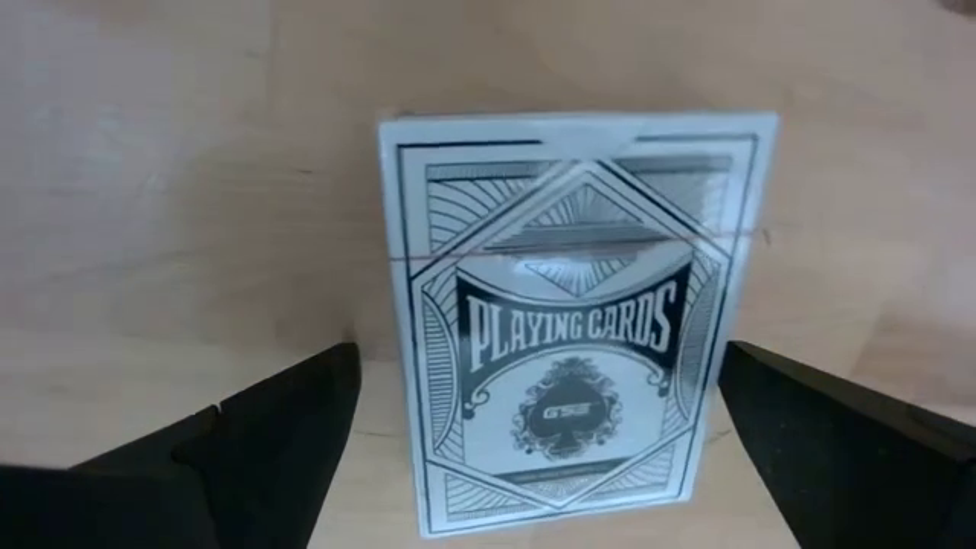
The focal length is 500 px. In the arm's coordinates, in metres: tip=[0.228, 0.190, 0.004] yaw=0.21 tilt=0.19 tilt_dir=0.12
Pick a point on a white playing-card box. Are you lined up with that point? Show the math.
White playing-card box: pixel (572, 305)
Spot straight below the gripper: (537, 359)
Offset right in the image ≈ 0.003 m
Offset up in the image ≈ 0.018 m
Image right, in the arm's axes = (cos(yaw), sin(yaw)) = (cos(0.21), sin(0.21)) = (0.978, 0.208)
Image up, in the arm's axes = (-sin(yaw), cos(yaw)) = (-0.208, 0.978)
Move = offset right * image right + offset up * image up = 0.003 * (0.978, 0.208) + 0.018 * (-0.208, 0.978) = (-0.001, 0.018) m
Target = tip + move = (0.228, 0.190) + (-0.001, 0.018) = (0.227, 0.208) m
Length of the move = sqrt((-0.001)^2 + 0.018^2) = 0.018 m
Lined up (within 0.02 m)? 0.018 < 0.02, so yes
